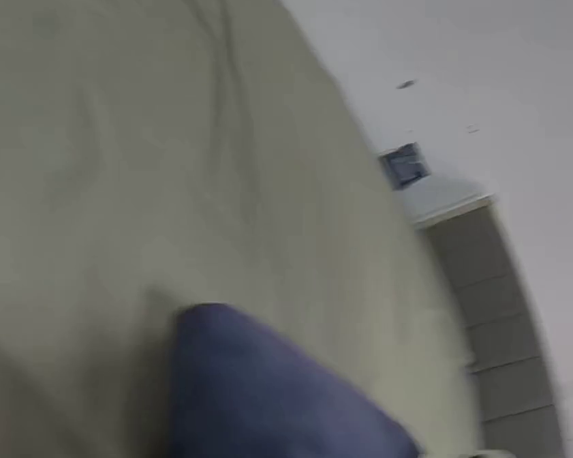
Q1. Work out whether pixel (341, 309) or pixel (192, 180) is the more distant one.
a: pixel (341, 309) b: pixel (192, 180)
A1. a: pixel (341, 309)

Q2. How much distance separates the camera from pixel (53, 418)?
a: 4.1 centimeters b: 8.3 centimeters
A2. b: 8.3 centimeters

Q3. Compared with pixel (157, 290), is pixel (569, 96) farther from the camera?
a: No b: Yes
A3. b: Yes

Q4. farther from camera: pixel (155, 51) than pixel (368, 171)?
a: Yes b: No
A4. b: No

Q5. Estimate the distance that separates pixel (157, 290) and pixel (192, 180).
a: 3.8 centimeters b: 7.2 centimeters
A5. b: 7.2 centimeters

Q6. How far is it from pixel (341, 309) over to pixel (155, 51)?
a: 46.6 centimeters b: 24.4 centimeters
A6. b: 24.4 centimeters

